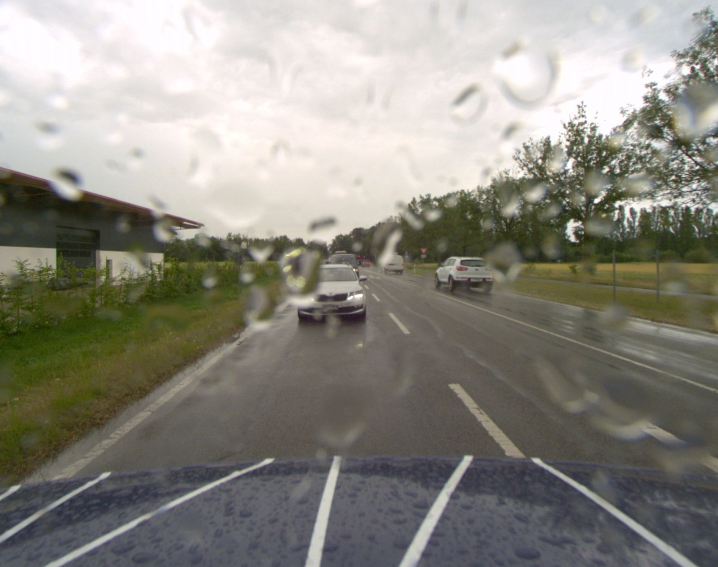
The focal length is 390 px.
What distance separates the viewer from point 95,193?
28118 mm

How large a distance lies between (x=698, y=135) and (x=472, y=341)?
61.5ft

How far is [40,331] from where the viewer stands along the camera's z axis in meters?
9.10

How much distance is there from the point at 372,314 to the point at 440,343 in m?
4.17

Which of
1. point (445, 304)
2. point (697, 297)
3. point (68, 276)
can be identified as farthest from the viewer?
point (697, 297)

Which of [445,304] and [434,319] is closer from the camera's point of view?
[434,319]

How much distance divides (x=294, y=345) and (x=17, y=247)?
31.0 meters

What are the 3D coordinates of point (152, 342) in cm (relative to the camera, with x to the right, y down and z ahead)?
(-493, 138, 899)

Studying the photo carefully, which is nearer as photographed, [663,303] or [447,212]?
[663,303]

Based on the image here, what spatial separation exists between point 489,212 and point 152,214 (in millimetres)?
36575

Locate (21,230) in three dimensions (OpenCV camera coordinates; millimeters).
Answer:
(-25220, -3944, 27189)

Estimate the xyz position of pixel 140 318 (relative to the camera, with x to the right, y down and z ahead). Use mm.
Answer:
(-7255, 1137, 12455)

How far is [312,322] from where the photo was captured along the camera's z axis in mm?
10098

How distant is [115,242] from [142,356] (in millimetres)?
39691

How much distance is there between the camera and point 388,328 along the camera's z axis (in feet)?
29.9

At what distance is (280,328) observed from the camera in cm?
957

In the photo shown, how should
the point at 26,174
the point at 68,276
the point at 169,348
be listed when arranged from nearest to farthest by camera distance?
the point at 169,348 < the point at 68,276 < the point at 26,174

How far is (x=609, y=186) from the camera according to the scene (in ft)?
98.2

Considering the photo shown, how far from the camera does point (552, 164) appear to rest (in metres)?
28.5

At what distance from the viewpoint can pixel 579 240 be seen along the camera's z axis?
3033cm

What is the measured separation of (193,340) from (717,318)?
46.6ft

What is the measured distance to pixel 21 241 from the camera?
27.3m

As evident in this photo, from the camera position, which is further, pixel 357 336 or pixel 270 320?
pixel 270 320
